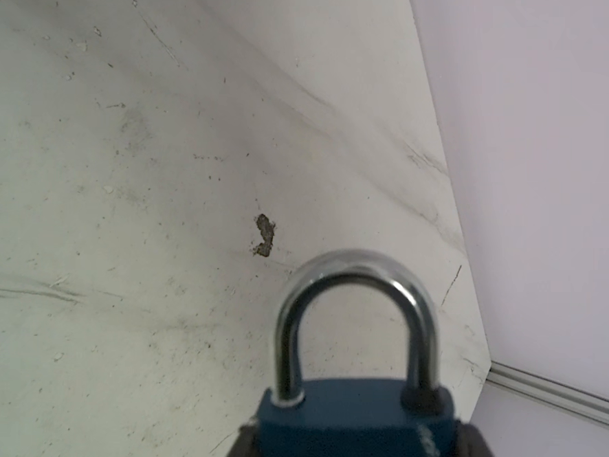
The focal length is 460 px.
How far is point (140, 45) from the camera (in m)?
0.26
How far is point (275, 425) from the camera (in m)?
0.09
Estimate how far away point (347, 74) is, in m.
0.41
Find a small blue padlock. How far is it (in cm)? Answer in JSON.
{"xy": [356, 440], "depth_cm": 8.3}
